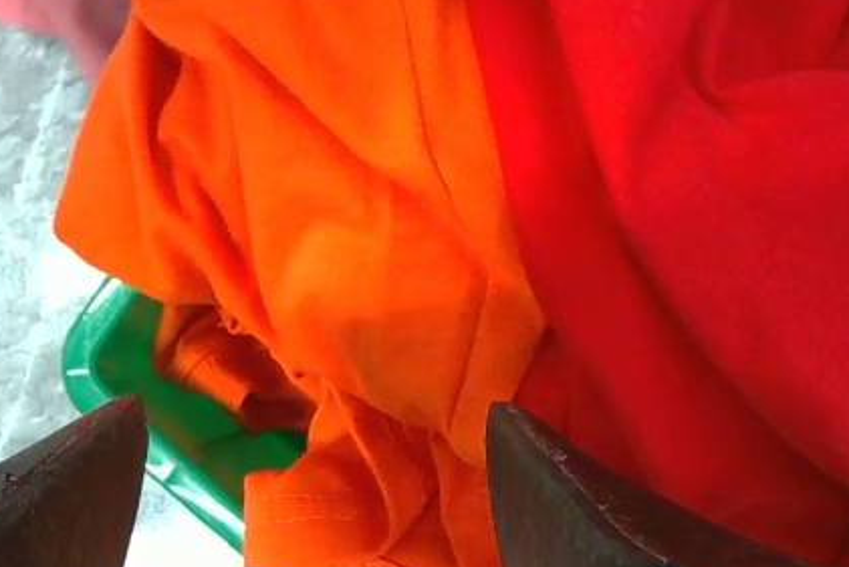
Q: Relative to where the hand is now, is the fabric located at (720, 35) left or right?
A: right
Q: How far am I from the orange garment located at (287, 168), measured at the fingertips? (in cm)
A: 6.2 centimetres
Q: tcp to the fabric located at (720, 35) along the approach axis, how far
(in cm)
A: 7.3 centimetres
